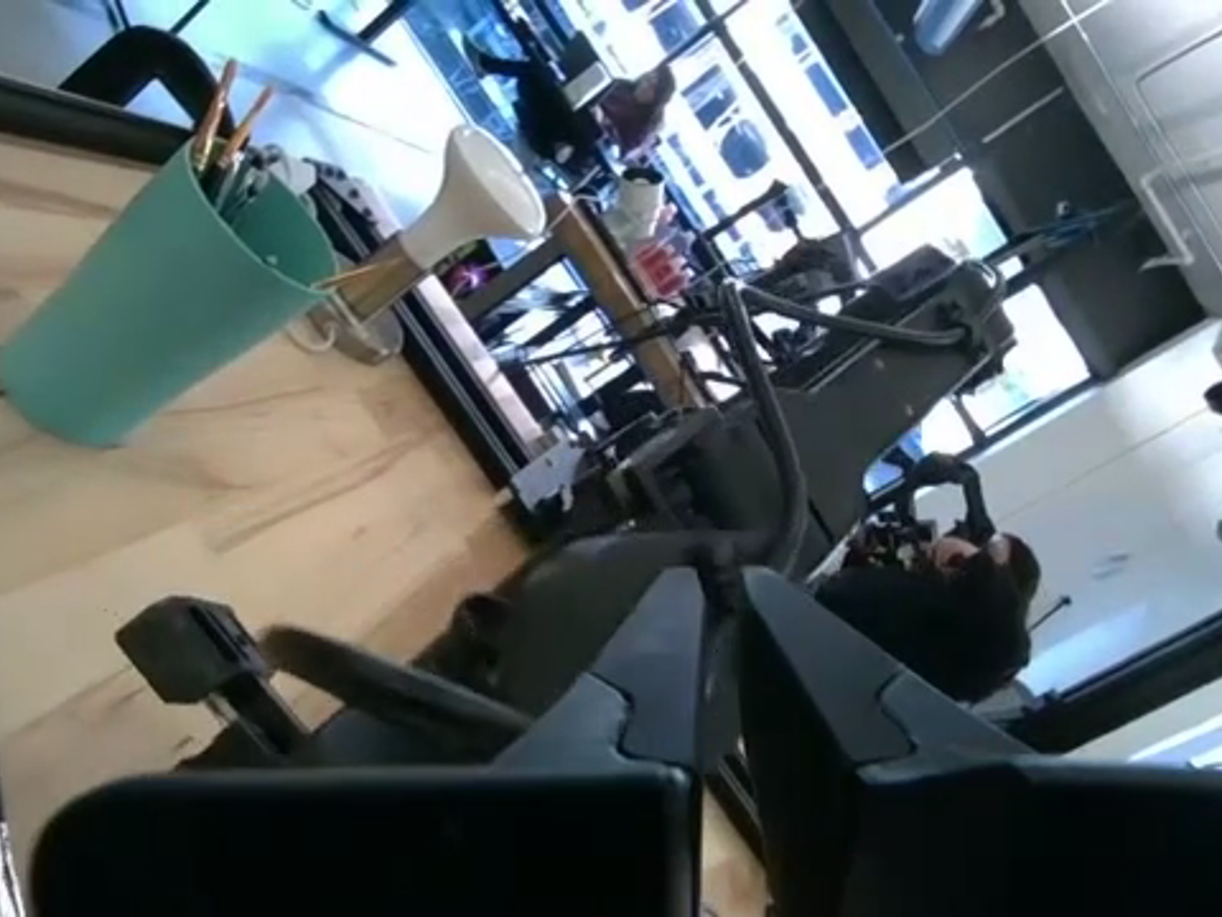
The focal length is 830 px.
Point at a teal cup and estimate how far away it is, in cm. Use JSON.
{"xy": [187, 284], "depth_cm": 31.3}
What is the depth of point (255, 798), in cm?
3.7
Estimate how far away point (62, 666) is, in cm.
29.9
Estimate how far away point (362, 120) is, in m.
3.658
